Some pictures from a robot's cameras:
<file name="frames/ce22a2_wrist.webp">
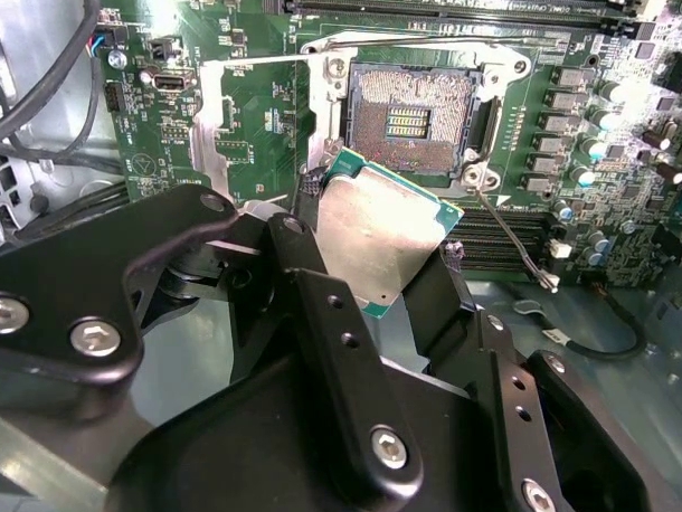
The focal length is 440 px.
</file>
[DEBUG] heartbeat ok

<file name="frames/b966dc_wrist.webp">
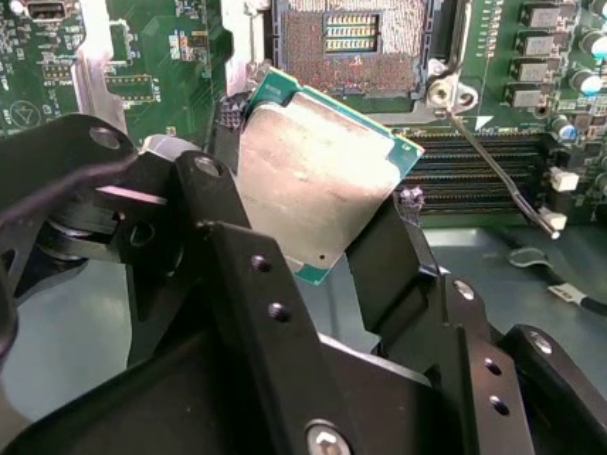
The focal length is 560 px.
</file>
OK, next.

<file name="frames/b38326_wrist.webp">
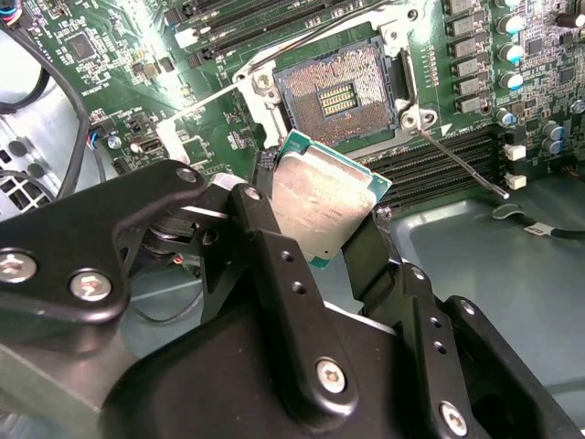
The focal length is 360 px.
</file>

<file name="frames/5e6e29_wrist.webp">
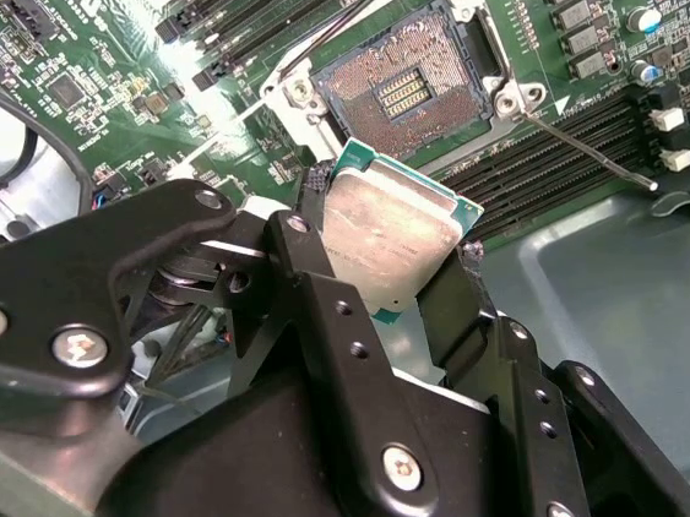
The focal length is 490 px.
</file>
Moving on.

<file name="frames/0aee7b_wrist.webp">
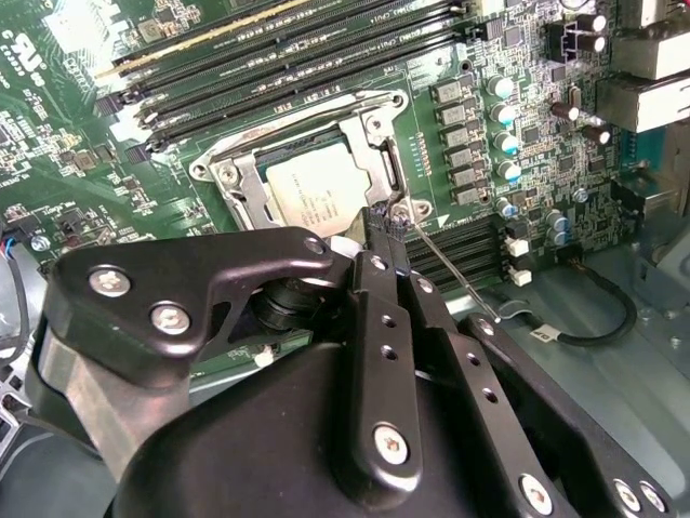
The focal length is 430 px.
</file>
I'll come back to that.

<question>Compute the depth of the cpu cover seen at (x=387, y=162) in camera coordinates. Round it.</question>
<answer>~20 cm</answer>
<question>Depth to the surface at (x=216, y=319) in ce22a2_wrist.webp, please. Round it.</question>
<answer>~23 cm</answer>
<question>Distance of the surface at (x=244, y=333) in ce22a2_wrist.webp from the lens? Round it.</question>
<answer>~11 cm</answer>
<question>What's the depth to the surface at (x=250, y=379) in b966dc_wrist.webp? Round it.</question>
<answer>~7 cm</answer>
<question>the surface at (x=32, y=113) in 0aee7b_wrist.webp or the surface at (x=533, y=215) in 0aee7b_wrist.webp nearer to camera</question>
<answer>the surface at (x=32, y=113) in 0aee7b_wrist.webp</answer>
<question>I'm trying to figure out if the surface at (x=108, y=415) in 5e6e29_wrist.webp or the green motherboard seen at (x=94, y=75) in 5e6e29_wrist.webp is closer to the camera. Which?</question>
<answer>the surface at (x=108, y=415) in 5e6e29_wrist.webp</answer>
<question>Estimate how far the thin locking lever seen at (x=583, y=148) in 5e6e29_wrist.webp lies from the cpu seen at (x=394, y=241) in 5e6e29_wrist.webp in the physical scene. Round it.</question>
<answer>~8 cm</answer>
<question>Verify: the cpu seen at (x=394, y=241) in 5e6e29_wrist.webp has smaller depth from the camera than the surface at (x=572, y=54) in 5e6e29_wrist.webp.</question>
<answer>yes</answer>
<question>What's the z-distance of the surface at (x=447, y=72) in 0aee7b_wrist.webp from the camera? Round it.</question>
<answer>~18 cm</answer>
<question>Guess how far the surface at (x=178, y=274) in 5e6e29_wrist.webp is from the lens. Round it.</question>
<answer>~11 cm</answer>
